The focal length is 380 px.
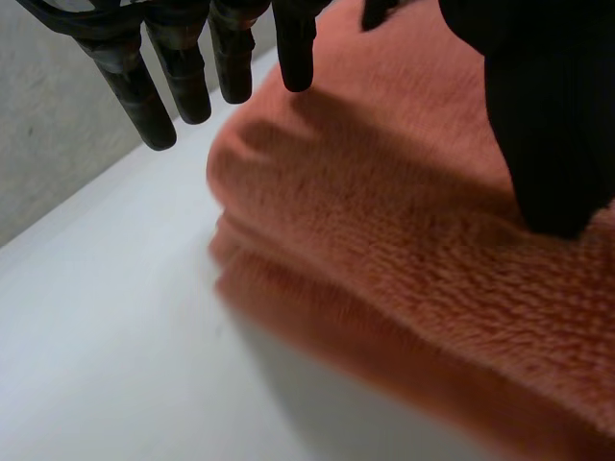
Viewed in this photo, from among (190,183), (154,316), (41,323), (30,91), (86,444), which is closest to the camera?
(86,444)

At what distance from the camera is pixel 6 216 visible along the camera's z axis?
548 millimetres

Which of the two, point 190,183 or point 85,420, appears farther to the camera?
point 190,183

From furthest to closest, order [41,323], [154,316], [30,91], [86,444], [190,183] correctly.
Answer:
[30,91] > [190,183] > [41,323] > [154,316] > [86,444]

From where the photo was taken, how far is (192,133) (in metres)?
0.483

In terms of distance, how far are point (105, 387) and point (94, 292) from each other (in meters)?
0.101

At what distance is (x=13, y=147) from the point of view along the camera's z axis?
52.7 centimetres

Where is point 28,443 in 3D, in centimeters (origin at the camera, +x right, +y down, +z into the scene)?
(-13.8, 10.3, 18.5)

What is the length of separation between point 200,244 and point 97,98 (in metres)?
0.443

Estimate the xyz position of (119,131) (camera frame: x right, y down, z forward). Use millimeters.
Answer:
(-295, -161, 586)

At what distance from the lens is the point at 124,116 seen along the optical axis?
1.917 feet

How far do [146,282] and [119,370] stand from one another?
0.065 m

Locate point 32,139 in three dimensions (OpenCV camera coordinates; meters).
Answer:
(-0.395, -0.135, 0.534)

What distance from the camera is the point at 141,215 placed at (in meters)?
0.343

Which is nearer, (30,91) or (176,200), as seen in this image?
(176,200)

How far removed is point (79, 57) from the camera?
53.1 cm

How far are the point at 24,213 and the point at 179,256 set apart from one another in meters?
0.456

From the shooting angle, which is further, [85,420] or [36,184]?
[36,184]

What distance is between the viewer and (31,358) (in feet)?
0.804

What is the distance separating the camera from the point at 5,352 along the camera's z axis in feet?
0.877

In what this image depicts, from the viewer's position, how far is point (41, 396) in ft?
0.688

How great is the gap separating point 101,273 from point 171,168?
15.2cm

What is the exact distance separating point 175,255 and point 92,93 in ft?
1.432
